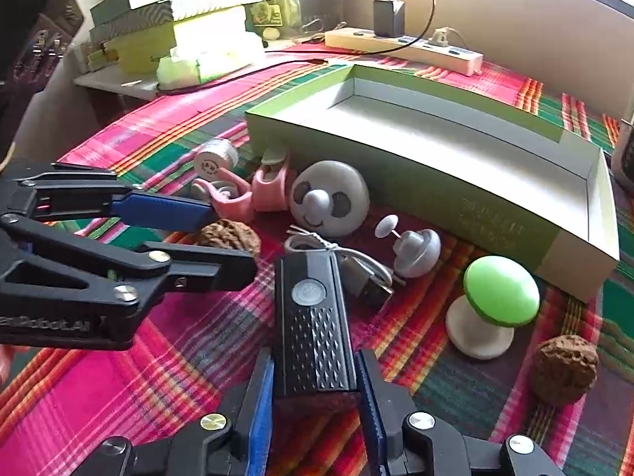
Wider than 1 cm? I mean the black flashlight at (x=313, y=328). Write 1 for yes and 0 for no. 1
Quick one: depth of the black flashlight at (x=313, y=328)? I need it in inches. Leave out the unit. 4.5
